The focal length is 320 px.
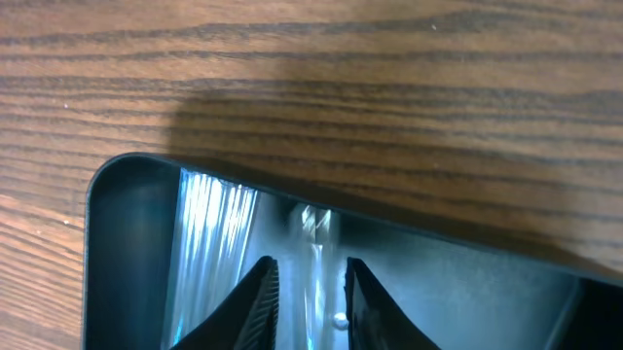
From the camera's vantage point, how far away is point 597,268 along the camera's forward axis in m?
0.120

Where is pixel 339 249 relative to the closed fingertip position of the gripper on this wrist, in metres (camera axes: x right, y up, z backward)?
(0.012, 0.000, -0.035)

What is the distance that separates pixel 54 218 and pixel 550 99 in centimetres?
23.2

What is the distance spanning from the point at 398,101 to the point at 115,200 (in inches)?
4.81

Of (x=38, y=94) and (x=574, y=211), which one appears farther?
(x=38, y=94)

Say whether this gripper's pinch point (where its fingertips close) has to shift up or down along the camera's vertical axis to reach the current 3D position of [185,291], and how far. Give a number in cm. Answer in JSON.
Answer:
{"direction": "down", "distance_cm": 2.5}

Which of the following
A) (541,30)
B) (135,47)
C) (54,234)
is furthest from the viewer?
(54,234)

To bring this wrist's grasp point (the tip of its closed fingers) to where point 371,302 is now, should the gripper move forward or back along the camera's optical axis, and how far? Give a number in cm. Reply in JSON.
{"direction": "back", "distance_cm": 3.0}

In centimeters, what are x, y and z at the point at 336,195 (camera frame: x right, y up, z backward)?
(1.1, -0.7, -13.3)

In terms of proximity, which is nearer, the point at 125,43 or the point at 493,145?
the point at 493,145

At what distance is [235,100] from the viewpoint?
0.445 ft

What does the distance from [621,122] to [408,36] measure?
0.081 m

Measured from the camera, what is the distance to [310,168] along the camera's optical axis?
0.133 metres

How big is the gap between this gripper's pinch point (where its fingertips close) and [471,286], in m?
0.047

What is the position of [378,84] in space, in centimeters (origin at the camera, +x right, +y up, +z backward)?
(2.7, 3.7, -12.4)

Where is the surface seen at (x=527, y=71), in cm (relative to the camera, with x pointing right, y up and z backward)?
(7.9, 3.9, -11.4)

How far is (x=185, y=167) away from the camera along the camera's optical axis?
5.34 inches

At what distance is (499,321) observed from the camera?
0.256 ft

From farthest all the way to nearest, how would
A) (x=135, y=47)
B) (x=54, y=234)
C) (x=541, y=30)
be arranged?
(x=54, y=234) > (x=135, y=47) > (x=541, y=30)

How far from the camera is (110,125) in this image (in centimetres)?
14.9

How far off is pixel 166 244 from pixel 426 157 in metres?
0.122

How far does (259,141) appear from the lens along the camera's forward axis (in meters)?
0.136

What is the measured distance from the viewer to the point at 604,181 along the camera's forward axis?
4.58 inches

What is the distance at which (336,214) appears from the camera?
0.429 ft

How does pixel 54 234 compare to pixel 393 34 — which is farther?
pixel 54 234

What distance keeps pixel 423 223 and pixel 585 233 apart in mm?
59

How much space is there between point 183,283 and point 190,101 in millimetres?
86
